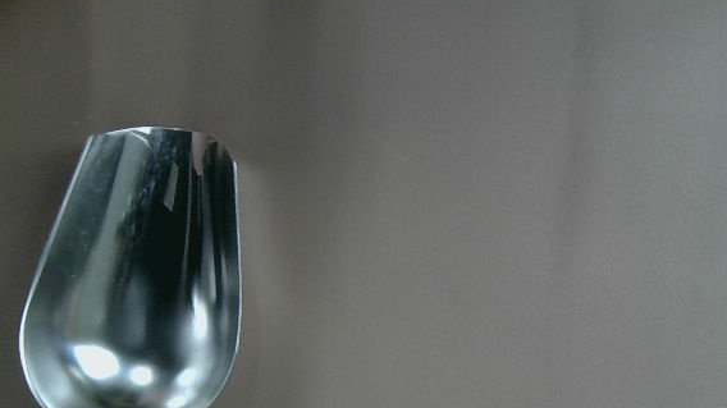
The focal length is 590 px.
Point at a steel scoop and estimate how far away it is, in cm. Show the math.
Location: (129, 333)
Edge pixels: (20, 330), (218, 392)
Size in the image = √((218 - 20)² + (392 - 330)²) = 207 px
Actual size ≈ 9.4 cm
Depth = focal length × actual size / size in the image = 590 × 9.4 / 207 = 26.8 cm
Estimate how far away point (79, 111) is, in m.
0.295
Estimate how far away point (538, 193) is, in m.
0.304
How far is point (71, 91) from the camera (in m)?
0.294
